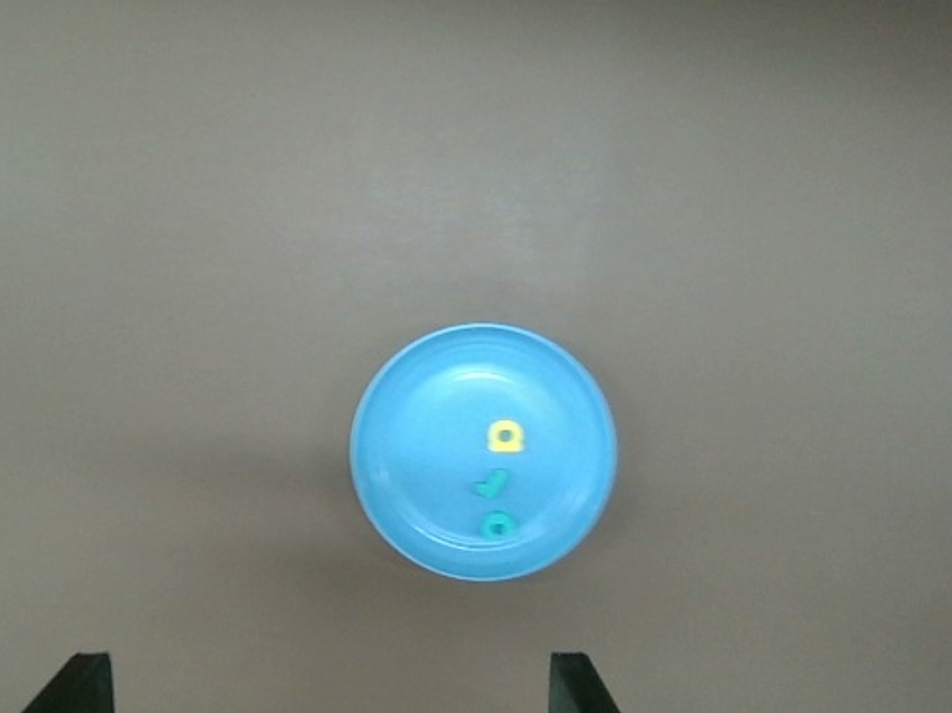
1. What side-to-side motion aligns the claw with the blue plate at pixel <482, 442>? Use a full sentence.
The left/right gap between the gripper fingers and the blue plate at pixel <482, 442> measures 89mm right.
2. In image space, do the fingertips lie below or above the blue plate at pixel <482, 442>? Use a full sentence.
In the picture, the fingertips are below the blue plate at pixel <482, 442>.
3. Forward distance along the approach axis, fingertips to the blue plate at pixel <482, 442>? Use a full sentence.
Ignoring sideways offset, the blue plate at pixel <482, 442> is ahead of the fingertips along the gripper's axis by 415mm.
